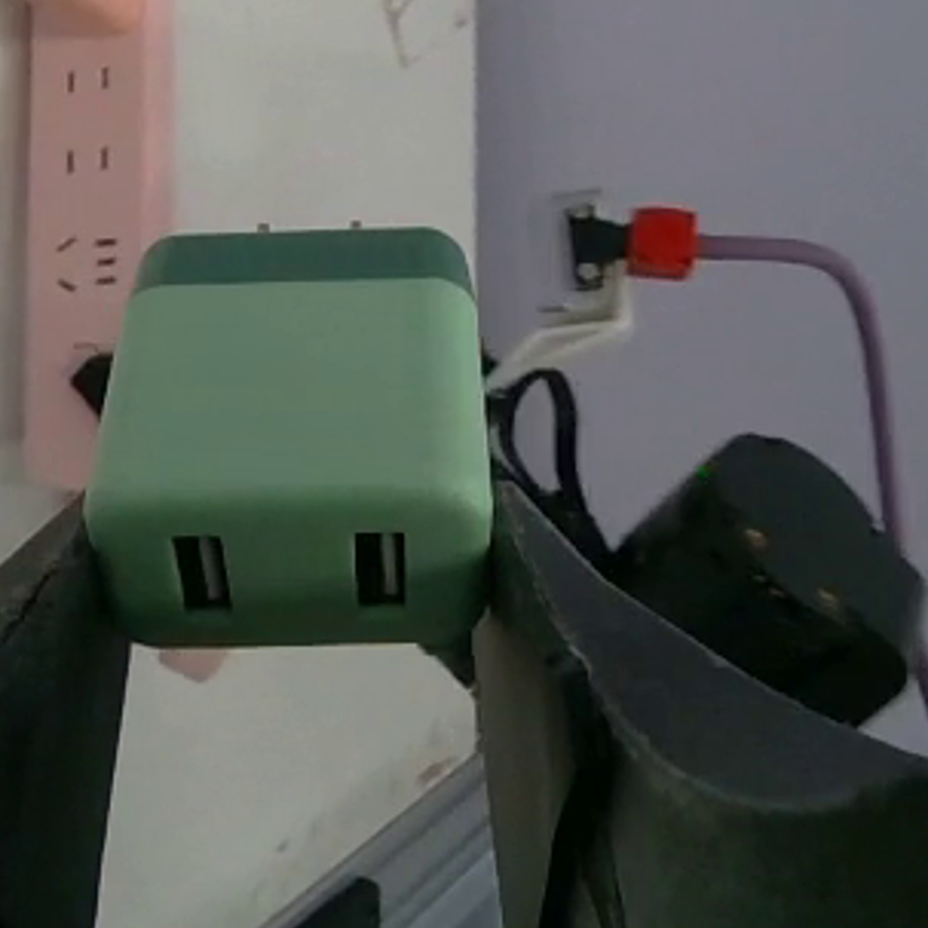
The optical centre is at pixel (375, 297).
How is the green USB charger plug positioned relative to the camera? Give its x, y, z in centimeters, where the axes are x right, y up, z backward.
(-0.8, -1.0, -12.7)
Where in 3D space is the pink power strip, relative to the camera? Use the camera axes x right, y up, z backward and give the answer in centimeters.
(-9.3, 4.4, -40.3)
